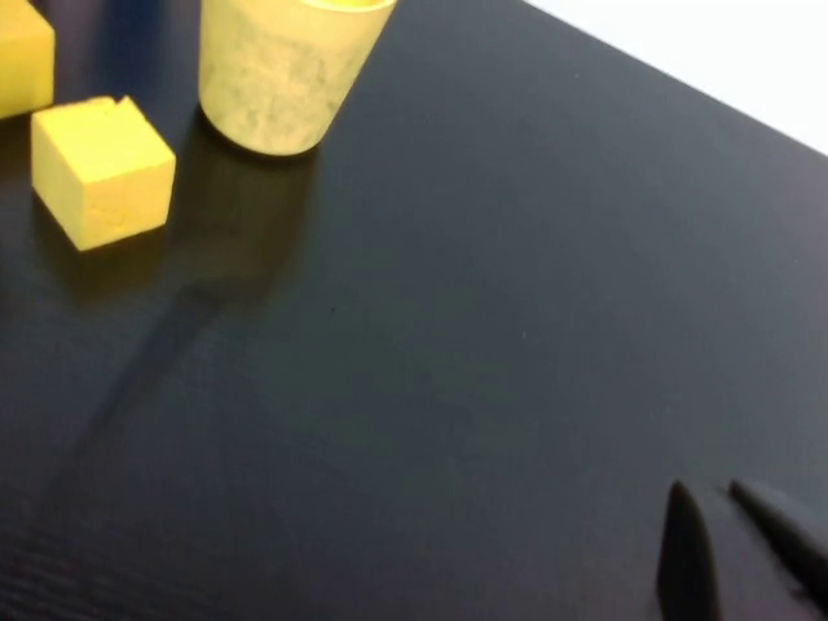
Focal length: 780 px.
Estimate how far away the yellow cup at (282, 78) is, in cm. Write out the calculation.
Actual span ≈ 7.1 cm
Edge pixels: (198, 78), (356, 78)
Span in pixels = 356 − 198 = 158 px
Distance from the camera = focal length × actual span ÷ span in pixels = 780 × 7.1 ÷ 158 = 35.1 cm
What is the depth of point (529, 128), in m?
0.46
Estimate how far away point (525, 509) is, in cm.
29.3
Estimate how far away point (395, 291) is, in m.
0.34
